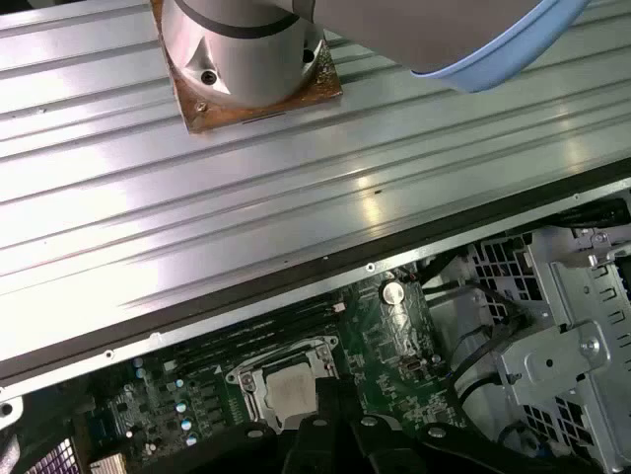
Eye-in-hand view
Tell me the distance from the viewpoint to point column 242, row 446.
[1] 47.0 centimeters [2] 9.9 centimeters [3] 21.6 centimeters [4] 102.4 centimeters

2

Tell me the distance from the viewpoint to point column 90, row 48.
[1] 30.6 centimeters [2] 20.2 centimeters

2

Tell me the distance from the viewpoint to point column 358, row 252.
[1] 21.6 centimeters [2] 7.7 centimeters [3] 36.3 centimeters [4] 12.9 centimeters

1

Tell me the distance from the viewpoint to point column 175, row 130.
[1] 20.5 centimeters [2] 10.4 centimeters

1

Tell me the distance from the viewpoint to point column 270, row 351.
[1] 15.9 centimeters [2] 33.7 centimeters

2

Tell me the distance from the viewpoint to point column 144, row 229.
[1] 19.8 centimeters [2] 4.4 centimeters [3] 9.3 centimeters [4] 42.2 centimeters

1

